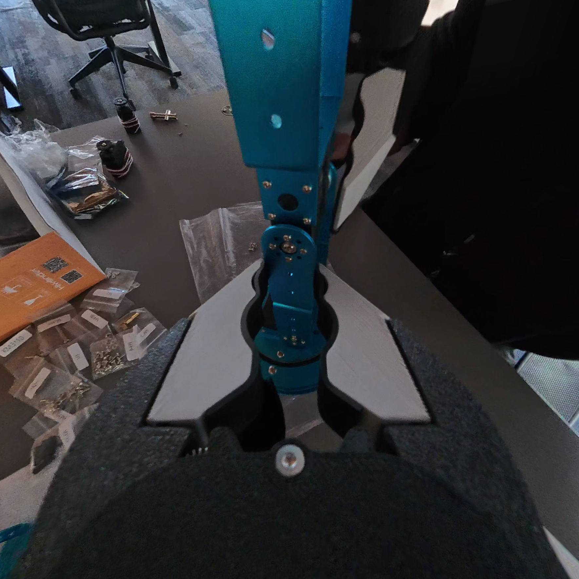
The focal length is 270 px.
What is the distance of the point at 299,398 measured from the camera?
0.279m

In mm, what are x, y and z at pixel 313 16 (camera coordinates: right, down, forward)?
(6, -63, 61)

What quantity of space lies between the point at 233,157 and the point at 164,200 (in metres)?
0.139

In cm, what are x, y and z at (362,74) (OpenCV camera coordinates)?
(4.8, -14.0, 17.1)

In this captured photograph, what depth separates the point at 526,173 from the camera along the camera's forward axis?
0.865 ft

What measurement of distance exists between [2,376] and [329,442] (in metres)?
0.344

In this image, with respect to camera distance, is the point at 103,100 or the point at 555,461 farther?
the point at 103,100

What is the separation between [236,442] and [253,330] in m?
0.047

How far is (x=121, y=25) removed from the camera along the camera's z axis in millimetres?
1585

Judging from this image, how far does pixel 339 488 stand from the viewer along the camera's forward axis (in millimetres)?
48

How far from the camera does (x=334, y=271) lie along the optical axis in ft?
1.166

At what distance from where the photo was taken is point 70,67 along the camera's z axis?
2.013 m

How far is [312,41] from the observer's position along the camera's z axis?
6.4 centimetres

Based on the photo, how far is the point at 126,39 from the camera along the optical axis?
88.78 inches

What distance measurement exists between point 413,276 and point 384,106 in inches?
9.64

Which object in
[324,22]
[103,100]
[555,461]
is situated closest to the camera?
[324,22]

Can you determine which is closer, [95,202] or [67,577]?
[67,577]

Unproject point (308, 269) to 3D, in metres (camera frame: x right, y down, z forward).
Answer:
(0.009, -0.009, 0.126)

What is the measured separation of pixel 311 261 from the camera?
122mm

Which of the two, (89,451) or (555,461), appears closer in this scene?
(89,451)

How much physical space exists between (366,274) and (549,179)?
0.199 metres

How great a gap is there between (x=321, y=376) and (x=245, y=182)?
41.2 centimetres

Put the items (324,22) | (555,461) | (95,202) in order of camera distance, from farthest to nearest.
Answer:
(95,202) > (555,461) > (324,22)
